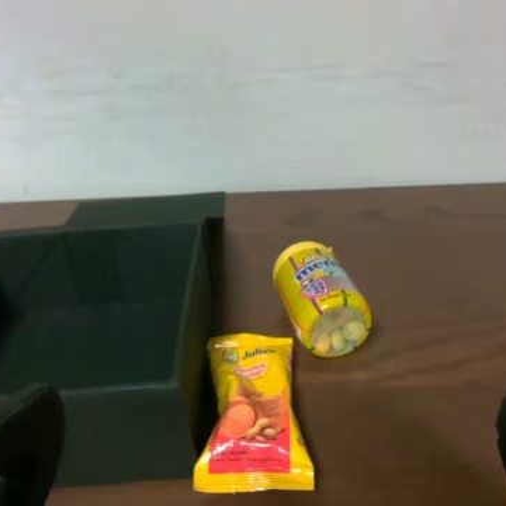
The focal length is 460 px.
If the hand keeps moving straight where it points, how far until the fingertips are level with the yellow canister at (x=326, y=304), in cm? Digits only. 19.7
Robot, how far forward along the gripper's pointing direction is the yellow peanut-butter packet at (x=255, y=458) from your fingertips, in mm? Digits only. 107
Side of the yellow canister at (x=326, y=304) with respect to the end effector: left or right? right
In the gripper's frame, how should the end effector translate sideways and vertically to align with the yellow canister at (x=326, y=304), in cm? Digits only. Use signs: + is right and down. [3.5, 9.1]
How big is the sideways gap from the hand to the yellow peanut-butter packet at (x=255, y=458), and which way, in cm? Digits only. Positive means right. -1.1
